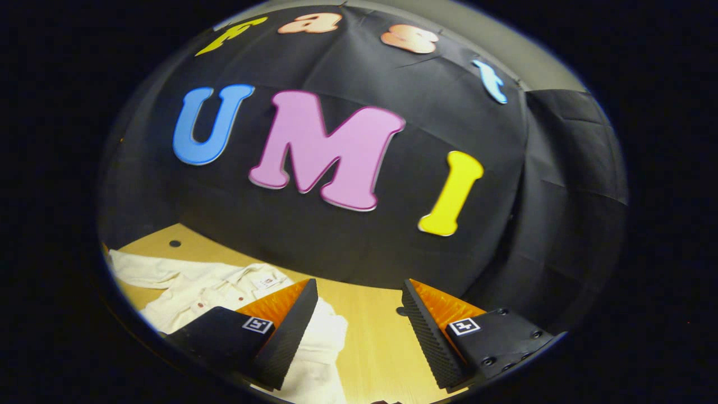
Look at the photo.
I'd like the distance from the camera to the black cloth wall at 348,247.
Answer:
About 53.2 cm.
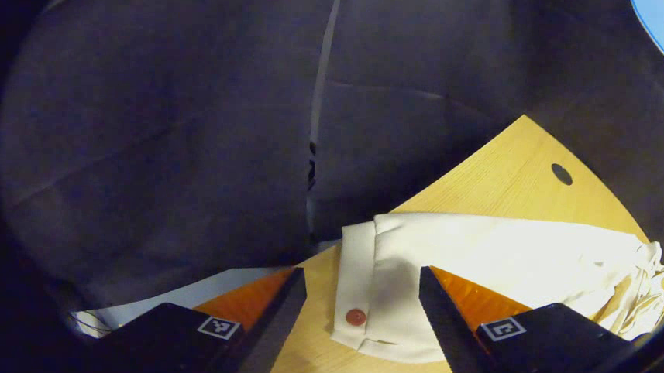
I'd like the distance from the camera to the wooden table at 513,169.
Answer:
About 24.1 cm.
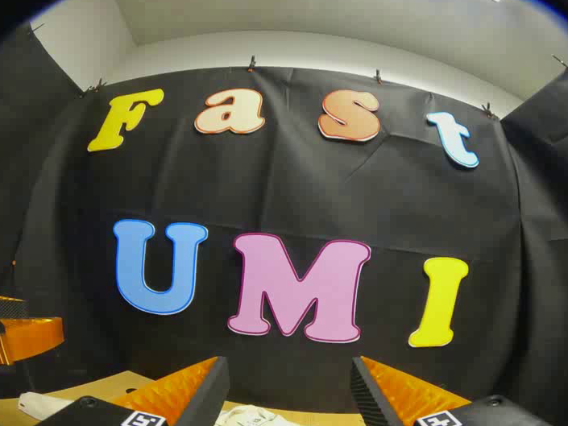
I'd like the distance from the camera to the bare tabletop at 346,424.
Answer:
About 46.6 cm.
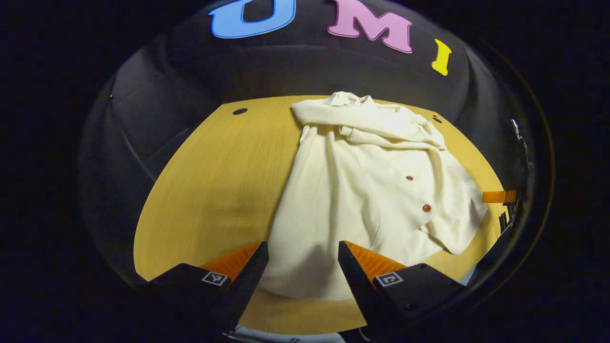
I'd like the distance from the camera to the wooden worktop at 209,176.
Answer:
About 24.7 cm.
